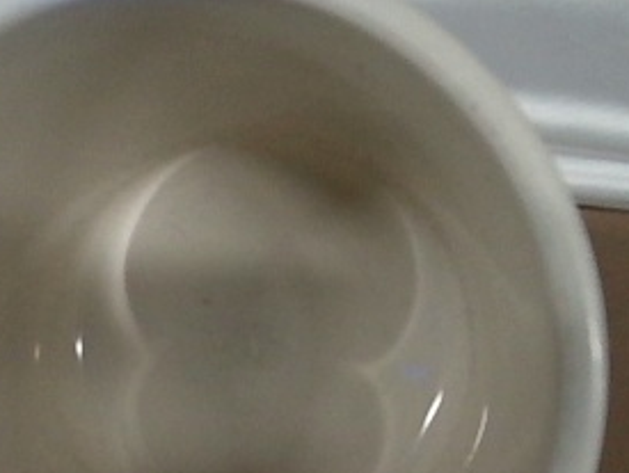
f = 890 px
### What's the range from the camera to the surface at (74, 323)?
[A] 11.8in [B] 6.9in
[B] 6.9in

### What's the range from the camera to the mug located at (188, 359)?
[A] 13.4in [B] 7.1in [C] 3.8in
[B] 7.1in

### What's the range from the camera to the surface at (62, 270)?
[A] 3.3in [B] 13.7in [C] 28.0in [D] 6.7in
[D] 6.7in

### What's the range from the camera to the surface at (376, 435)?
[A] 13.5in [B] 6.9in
[B] 6.9in

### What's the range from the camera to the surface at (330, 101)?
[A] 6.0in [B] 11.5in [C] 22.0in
[A] 6.0in

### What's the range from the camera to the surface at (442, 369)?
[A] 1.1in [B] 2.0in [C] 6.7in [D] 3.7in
[C] 6.7in

